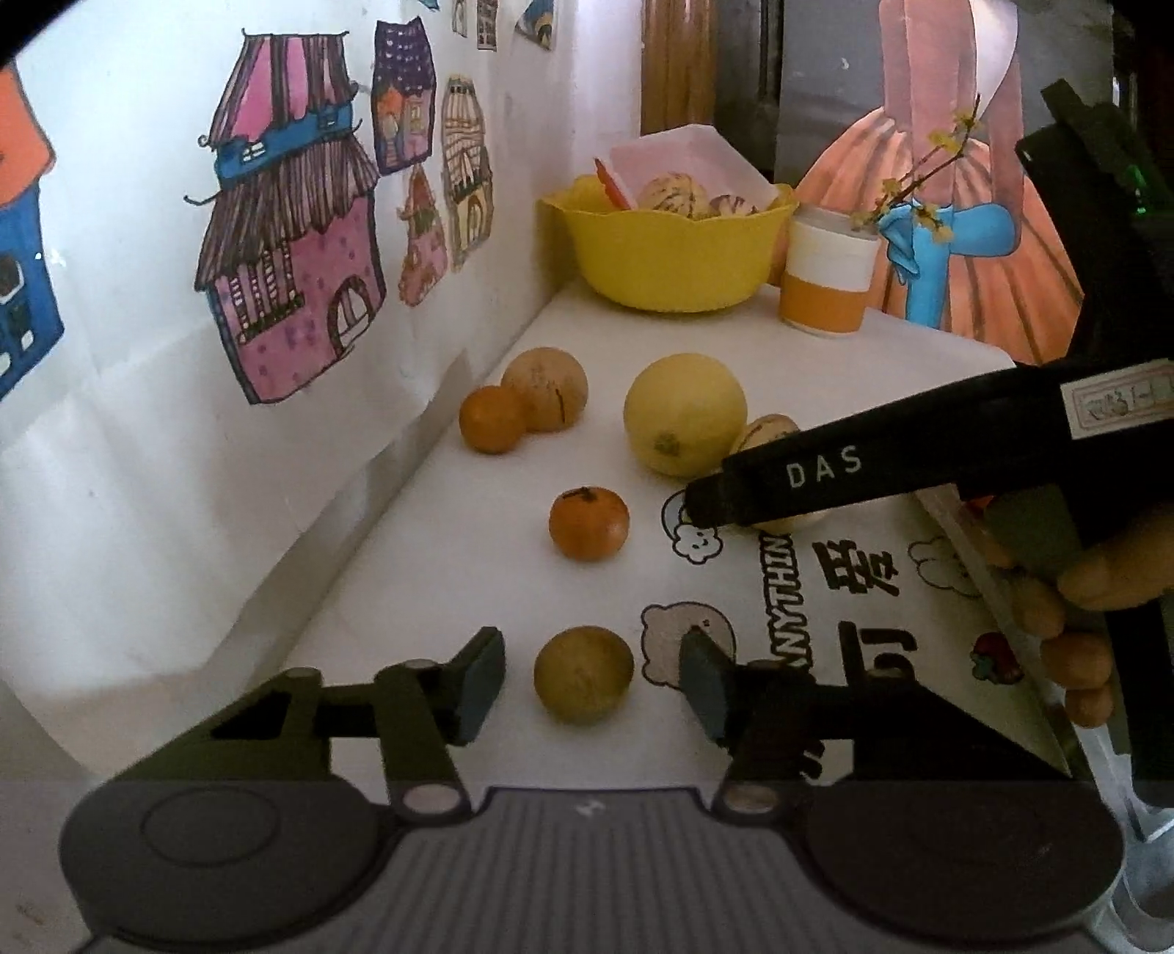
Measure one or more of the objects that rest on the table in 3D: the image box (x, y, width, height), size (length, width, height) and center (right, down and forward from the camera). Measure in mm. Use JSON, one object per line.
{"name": "tan round fruit", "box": [533, 626, 102, 99], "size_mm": [27, 21, 23], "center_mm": [-1, 59, 146]}
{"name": "brown round fruit", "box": [548, 487, 82, 74], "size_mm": [27, 18, 23], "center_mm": [1, 20, 202]}

